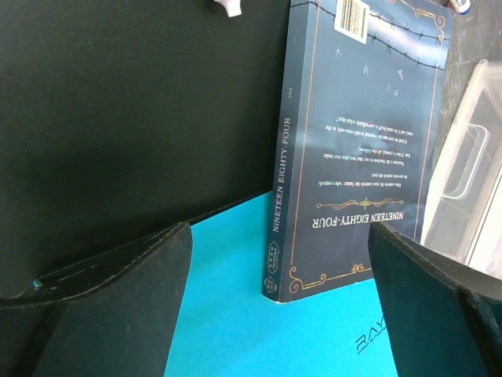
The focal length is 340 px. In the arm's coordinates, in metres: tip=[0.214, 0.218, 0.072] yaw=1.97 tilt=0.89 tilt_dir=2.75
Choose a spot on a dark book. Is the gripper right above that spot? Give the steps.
Dark book: at (366, 46)
Going straight down, the gripper lands at: (212, 195)
Error right in the picture ≈ 0.102 m
Error up in the picture ≈ 0.082 m
Picture right, in the arm's axes = (cos(yaw), sin(yaw)) = (cos(1.97), sin(1.97)) = (-0.389, 0.921)
Picture up, in the arm's axes = (-sin(yaw), cos(yaw)) = (-0.921, -0.389)
Move = error right · picture right + error up · picture up = 0.102 · (-0.389, 0.921) + 0.082 · (-0.921, -0.389) = (-0.115, 0.062) m
Target = tip + move = (0.214, 0.218) + (-0.115, 0.062) = (0.099, 0.280) m
Distance to move = √((-0.115)² + 0.062²) = 0.131 m
Lined up (within 0.02 m)? 0.131 ≥ 0.02, so no
